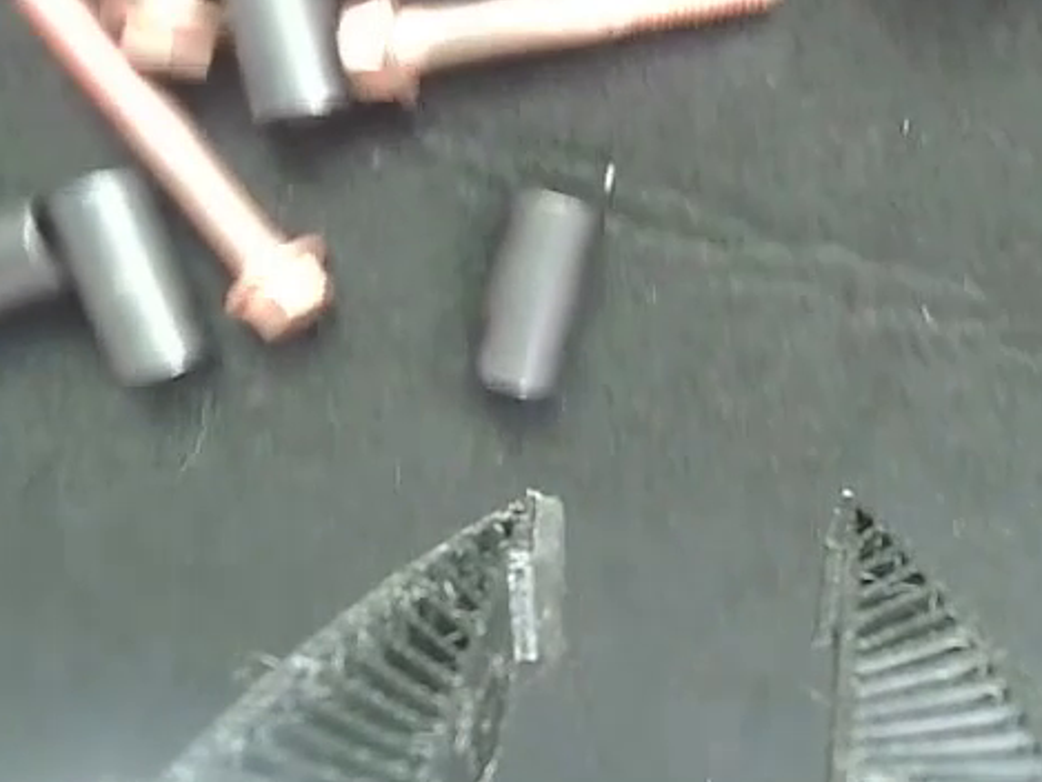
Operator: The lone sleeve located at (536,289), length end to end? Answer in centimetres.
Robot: About 4.1 cm.
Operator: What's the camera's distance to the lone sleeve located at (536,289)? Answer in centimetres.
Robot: About 19.1 cm.
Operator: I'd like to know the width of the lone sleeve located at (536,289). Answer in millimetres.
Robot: About 18 mm.
